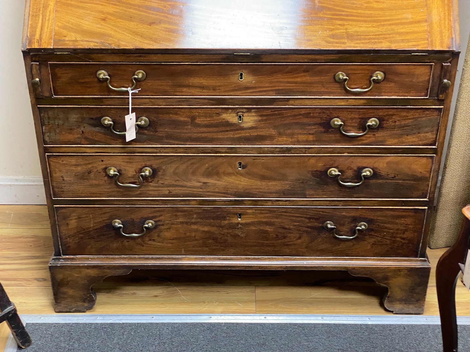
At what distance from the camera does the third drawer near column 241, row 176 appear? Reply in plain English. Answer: 1.74 meters from the camera.
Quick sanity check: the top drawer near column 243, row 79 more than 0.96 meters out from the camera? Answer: Yep
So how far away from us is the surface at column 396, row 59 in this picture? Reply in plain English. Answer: The camera is 1.61 meters from the surface at column 396, row 59.
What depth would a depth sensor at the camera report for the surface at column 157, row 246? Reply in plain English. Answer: Around 1.82 meters.
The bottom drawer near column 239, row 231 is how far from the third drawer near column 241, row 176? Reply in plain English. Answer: Roughly 0.16 meters in a straight line.
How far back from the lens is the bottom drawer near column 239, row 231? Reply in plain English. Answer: It's roughly 1.80 meters from the lens.
